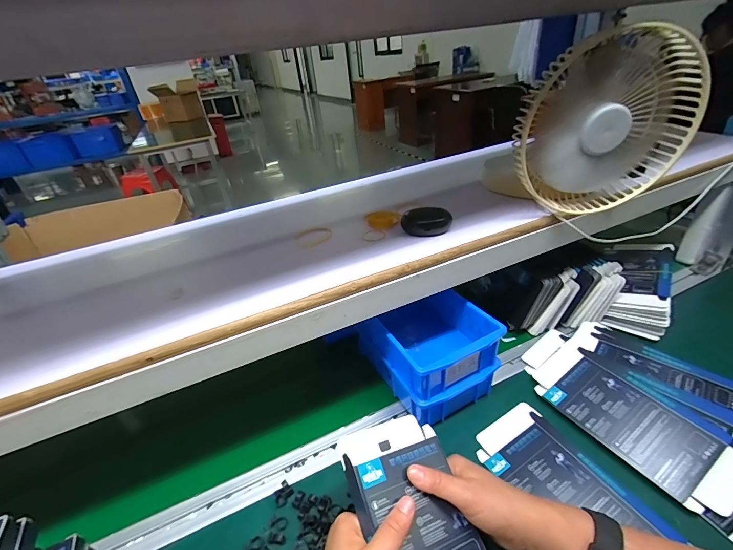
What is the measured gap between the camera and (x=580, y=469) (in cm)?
40.8

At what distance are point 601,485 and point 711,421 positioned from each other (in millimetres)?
164

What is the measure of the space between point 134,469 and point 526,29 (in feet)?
4.03

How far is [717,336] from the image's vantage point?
77.8 cm

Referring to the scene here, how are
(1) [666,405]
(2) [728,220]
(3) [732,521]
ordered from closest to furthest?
(3) [732,521] < (1) [666,405] < (2) [728,220]

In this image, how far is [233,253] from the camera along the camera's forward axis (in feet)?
2.28

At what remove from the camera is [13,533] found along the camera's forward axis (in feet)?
0.78

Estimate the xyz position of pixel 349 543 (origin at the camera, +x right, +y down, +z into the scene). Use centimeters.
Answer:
(-1.4, 22.4, 29.0)

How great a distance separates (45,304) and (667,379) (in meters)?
0.91

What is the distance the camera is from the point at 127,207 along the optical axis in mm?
1706

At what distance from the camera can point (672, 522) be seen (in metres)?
0.36

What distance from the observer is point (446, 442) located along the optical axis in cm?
45.1

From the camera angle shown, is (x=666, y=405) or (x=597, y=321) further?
(x=597, y=321)

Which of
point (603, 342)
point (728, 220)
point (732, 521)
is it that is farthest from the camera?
point (728, 220)

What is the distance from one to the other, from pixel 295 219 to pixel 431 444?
0.49 meters

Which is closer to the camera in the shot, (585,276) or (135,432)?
(585,276)

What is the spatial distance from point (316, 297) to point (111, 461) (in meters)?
0.62

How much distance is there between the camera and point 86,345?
58.9cm

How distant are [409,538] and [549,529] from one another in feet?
0.40

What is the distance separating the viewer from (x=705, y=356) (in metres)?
0.83

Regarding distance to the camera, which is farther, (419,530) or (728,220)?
(728,220)

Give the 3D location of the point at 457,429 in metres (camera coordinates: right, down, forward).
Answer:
(0.122, 0.206, 0.464)

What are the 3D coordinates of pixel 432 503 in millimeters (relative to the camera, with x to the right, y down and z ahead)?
(62, 216, 328)
